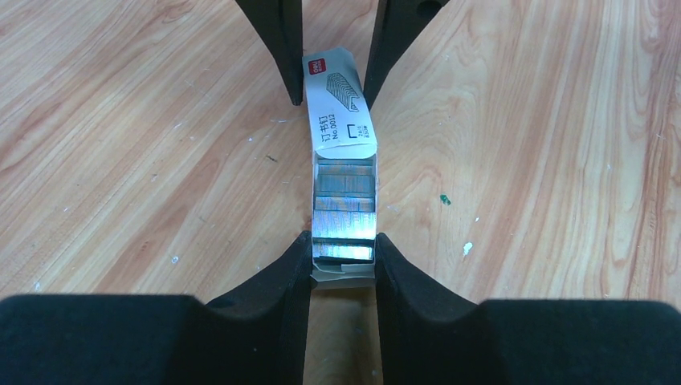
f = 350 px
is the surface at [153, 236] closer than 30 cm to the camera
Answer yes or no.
yes
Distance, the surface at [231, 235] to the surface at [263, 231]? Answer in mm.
14 mm
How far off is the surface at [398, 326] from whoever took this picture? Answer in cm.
7.1 cm
